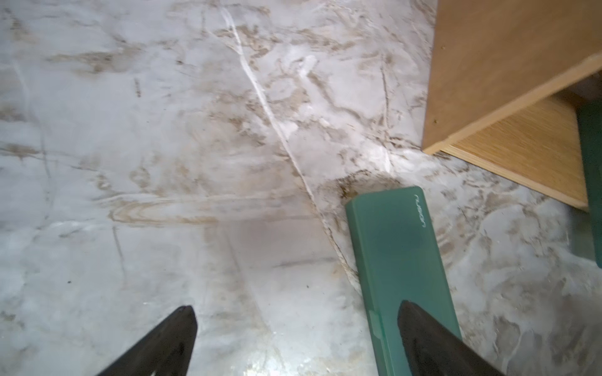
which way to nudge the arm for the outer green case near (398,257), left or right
Right
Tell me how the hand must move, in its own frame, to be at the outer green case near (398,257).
Right by 8.3 cm / down by 3.3 cm / forward by 7.1 cm
